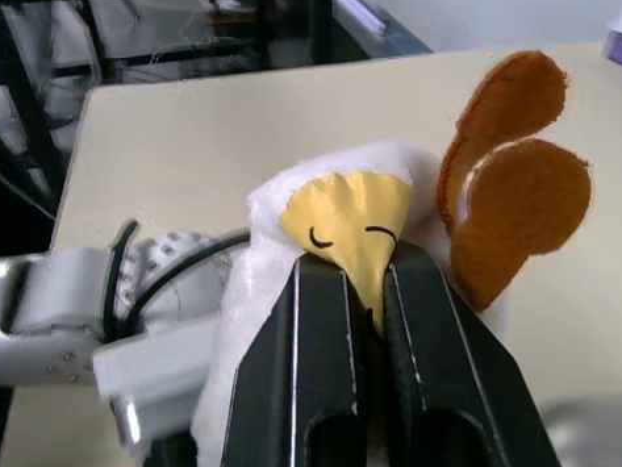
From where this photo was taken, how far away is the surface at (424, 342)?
approximately 0.065 m
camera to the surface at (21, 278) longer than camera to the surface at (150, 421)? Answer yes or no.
yes
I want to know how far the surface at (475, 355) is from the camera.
approximately 0.065 m
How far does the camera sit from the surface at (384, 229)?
approximately 0.083 m
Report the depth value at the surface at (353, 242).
approximately 0.081 m
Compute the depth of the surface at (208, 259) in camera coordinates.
approximately 0.230 m
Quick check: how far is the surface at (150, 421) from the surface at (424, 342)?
approximately 0.103 m
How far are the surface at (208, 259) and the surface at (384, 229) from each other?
approximately 0.158 m
